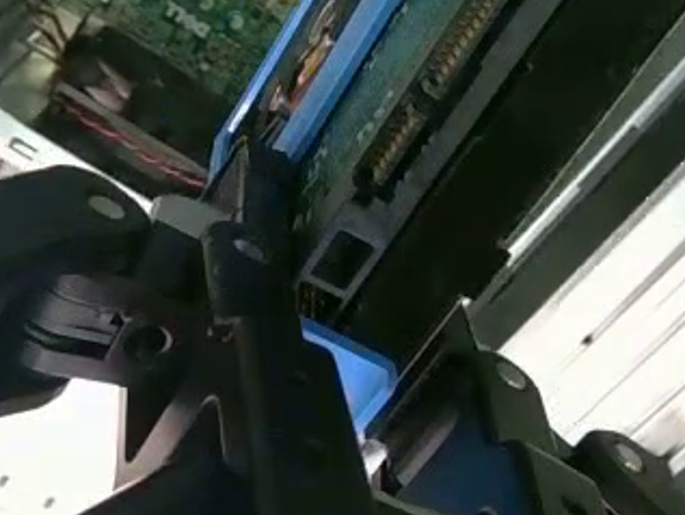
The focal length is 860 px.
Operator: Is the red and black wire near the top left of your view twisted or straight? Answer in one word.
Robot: Twisted
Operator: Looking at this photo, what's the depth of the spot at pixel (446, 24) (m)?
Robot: About 0.12 meters from the camera.
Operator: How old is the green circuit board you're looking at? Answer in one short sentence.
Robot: I can't tell its age from this photo.
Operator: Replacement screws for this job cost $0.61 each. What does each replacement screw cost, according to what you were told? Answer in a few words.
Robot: $0.61 each
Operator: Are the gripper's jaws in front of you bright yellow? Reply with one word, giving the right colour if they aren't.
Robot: Black
